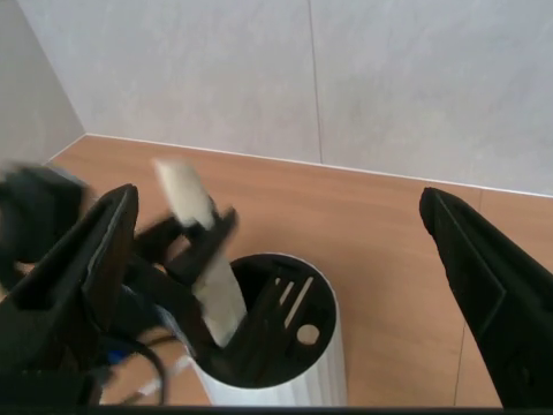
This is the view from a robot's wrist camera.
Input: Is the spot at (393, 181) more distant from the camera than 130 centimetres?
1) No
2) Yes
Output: 1)
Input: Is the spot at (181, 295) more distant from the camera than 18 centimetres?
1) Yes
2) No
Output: 1)
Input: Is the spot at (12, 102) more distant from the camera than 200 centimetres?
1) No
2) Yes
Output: 1)
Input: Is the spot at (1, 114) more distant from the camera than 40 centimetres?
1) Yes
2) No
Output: 1)
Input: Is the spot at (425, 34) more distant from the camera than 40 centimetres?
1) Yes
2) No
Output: 1)
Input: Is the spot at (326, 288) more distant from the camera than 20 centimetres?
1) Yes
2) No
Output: 1)
